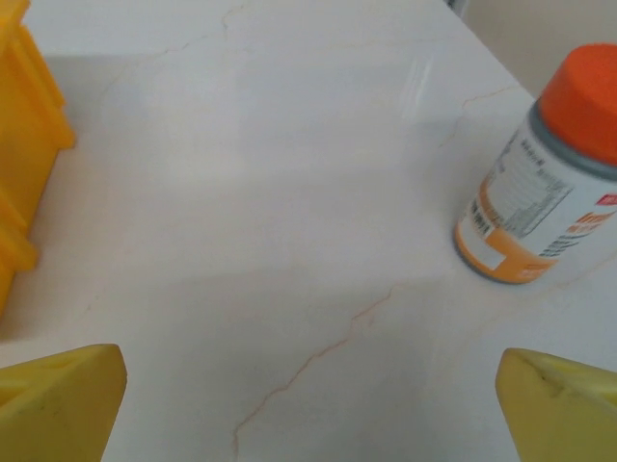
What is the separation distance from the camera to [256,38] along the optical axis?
0.344 m

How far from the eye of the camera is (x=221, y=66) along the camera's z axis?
0.312 meters

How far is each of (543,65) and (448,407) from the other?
0.330 metres

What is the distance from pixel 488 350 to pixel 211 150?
0.660 ft

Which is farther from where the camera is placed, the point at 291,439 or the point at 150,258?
the point at 150,258

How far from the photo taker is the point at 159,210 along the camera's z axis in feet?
0.721

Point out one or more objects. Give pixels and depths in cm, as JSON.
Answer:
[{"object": "yellow bin", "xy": [21, 135], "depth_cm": 19.4}, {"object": "orange-capped bottle", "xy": [545, 188], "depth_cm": 15.7}]

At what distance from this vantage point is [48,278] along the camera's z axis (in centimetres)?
18.9

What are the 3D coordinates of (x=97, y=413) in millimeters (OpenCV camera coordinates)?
(-47, 41, 84)

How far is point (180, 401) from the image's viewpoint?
160 mm

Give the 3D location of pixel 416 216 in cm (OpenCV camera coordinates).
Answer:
(6.7, -0.9, 23.1)

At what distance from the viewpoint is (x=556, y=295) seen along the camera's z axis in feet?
0.672

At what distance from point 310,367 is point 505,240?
0.112 m

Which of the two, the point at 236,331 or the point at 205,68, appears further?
the point at 205,68

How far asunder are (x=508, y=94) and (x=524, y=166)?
0.196 metres

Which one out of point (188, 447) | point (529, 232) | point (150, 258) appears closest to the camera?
point (188, 447)

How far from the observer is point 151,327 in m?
0.178

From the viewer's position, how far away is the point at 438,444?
15.8cm
